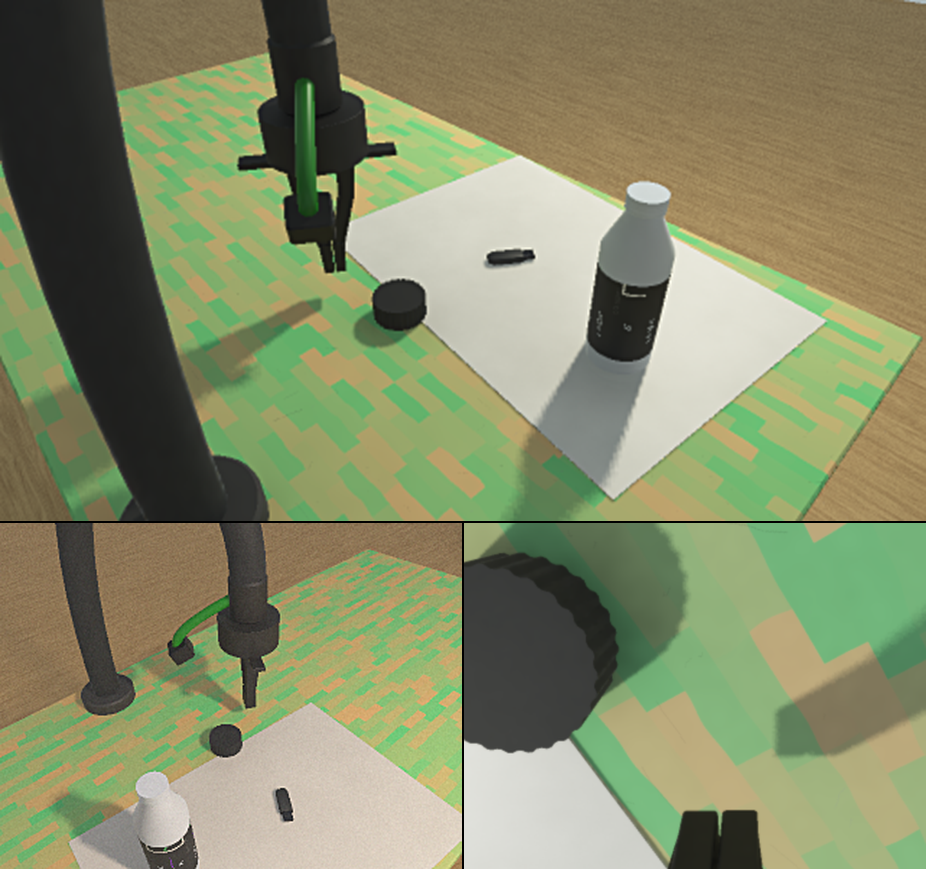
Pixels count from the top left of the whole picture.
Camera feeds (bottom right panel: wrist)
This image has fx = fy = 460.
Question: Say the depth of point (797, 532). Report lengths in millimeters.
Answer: 121 millimeters

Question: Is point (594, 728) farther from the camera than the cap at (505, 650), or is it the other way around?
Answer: Point (594, 728)

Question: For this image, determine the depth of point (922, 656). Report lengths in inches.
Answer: 5.1 inches

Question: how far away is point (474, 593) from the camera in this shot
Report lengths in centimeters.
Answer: 11.3 centimeters

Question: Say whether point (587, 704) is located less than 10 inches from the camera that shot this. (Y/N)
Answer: Y

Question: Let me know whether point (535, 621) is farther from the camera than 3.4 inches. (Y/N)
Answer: Y

